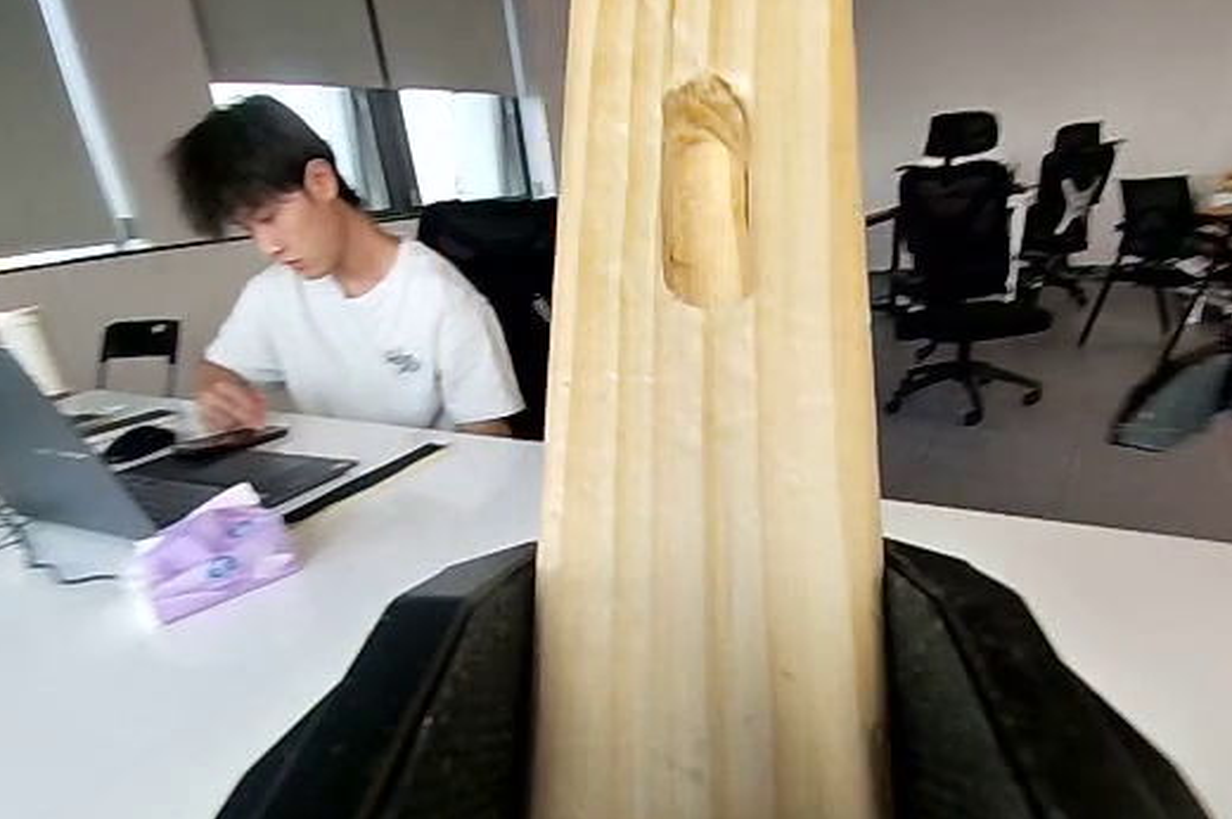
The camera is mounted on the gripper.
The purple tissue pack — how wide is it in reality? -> Close to 8 centimeters.
